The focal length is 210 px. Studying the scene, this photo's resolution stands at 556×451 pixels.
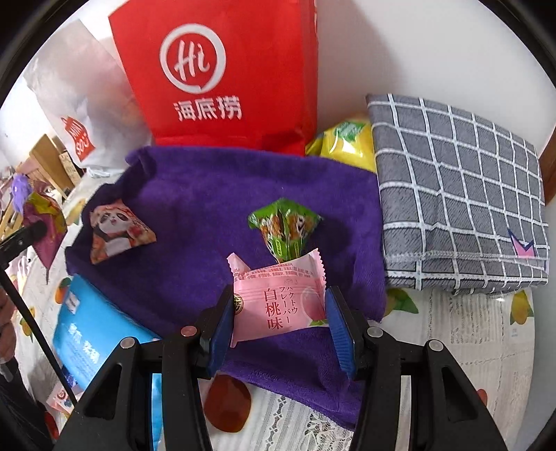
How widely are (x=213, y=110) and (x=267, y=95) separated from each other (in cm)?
6.8

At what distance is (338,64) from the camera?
0.20m

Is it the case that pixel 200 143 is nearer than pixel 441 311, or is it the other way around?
pixel 441 311

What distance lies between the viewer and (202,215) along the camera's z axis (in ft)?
0.73

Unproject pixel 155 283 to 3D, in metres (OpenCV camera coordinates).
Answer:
(-0.127, 0.048, 0.182)

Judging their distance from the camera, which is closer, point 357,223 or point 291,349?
point 291,349

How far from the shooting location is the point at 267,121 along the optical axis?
20.1 centimetres

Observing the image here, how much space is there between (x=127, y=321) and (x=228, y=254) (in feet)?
0.36

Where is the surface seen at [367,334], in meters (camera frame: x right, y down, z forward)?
(0.033, 0.038, 0.072)

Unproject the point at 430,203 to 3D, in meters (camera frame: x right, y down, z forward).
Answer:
(0.141, -0.031, 0.168)

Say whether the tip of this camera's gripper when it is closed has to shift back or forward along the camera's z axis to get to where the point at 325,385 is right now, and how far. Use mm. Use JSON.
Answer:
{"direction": "back", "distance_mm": 24}

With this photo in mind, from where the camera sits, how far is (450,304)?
0.16 metres

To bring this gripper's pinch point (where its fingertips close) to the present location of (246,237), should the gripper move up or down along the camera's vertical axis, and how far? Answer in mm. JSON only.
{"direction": "up", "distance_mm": 35}

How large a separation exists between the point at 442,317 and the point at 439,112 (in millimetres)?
238

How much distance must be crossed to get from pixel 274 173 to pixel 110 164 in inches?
11.87

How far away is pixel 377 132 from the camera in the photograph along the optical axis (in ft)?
0.65

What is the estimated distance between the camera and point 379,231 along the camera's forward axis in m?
0.17

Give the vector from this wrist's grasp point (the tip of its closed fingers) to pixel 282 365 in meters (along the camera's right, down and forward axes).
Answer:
(-0.001, 0.056, 0.003)

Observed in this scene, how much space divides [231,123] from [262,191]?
8.7 centimetres

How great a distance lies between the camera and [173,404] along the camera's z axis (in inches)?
1.56

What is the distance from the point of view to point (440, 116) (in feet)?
0.59

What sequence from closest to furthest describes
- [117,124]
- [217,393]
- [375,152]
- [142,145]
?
[217,393] < [375,152] < [117,124] < [142,145]

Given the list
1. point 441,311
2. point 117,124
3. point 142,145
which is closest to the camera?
point 441,311

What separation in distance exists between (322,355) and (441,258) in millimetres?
129

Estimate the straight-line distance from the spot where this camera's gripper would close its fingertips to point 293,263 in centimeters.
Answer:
2.2

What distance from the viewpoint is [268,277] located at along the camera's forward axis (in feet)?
0.37

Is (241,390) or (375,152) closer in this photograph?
(241,390)
